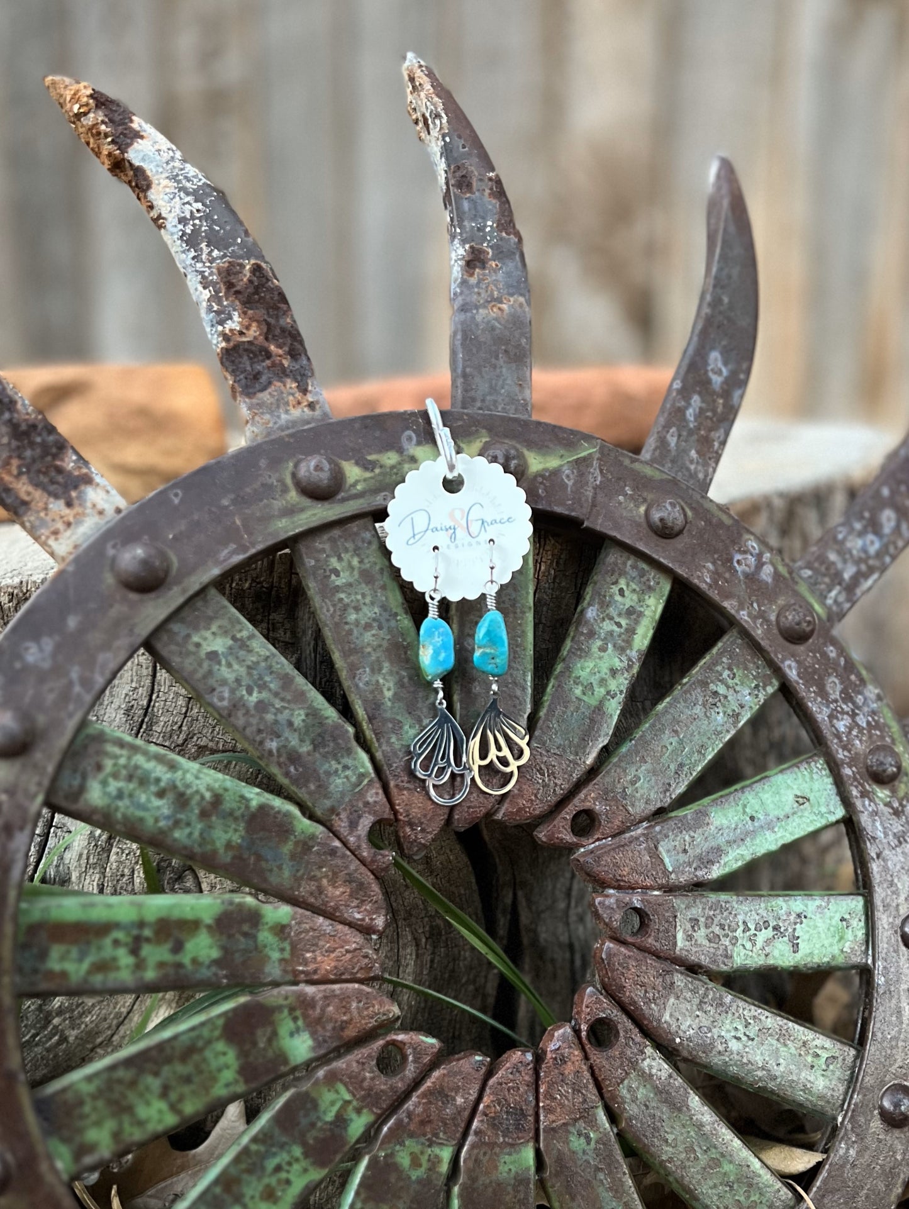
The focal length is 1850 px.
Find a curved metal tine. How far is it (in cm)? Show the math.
Position in the image: (270, 409)
Opposite edges: (77, 82), (445, 820)
Apparent size = sqrt((445 - 77)^2 + (820 - 82)^2) = 825 px
True size ≈ 26.3 cm
Depth = focal length * true size / apparent size = 1850 * 26.3 / 825 = 59.0 cm
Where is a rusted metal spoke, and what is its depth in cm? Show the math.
Position in the image: (482, 363)
Opposite edges: (434, 73), (494, 804)
Apparent size = sqrt((494 - 434)^2 + (804 - 73)^2) = 733 px
True size ≈ 24.4 cm
Depth = focal length * true size / apparent size = 1850 * 24.4 / 733 = 61.6 cm
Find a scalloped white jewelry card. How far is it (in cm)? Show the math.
Position in the image: (458, 527)
Opposite edges: (388, 546), (529, 508)
Apparent size = sqrt((529 - 388)^2 + (546 - 508)^2) = 146 px
True size ≈ 4.7 cm
Depth = focal length * true size / apparent size = 1850 * 4.7 / 146 = 59.6 cm
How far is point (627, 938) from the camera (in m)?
0.598
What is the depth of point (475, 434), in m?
0.601
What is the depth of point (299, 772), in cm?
57.5
